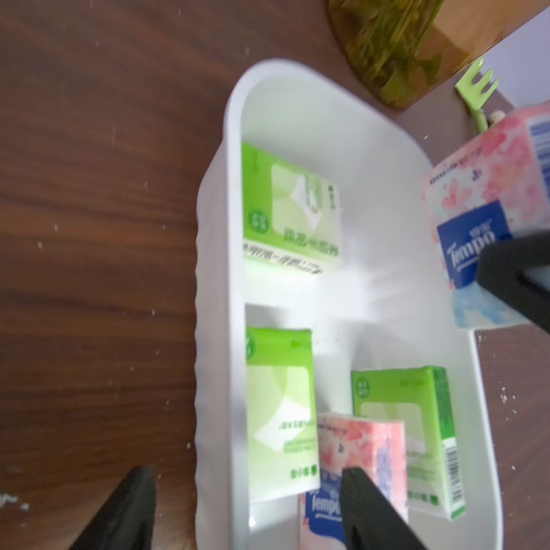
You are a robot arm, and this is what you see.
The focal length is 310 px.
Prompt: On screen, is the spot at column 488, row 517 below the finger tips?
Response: yes

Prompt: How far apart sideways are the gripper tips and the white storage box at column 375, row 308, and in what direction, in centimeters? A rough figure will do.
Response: right: 9 cm

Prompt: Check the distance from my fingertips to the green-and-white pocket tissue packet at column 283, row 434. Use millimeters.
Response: 51 mm

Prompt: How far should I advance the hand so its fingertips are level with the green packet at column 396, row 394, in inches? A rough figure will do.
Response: 3 in

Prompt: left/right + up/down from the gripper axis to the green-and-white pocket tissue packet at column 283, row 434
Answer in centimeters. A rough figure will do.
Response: right: 1 cm, down: 3 cm

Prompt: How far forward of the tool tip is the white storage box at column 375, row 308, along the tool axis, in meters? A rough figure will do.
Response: 0.14 m

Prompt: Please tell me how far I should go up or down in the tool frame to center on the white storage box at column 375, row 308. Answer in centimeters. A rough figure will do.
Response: down: 2 cm

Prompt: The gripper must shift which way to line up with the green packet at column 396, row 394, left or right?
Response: right

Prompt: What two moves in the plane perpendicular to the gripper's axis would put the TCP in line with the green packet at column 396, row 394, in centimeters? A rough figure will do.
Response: right: 8 cm, down: 4 cm

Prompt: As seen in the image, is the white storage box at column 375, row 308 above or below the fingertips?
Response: above

